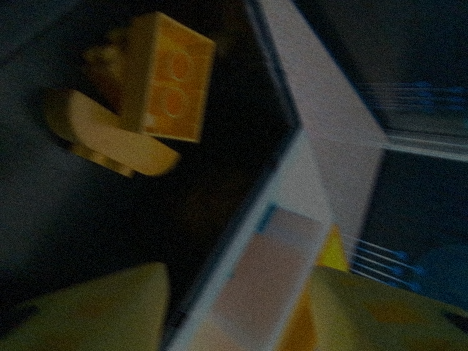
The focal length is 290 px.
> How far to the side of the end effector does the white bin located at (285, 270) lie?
0.040 meters to the right
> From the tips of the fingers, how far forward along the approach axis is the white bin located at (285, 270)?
0.110 meters
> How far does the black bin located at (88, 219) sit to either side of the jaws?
0.086 meters to the left
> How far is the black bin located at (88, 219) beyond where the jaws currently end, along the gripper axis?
0.063 meters
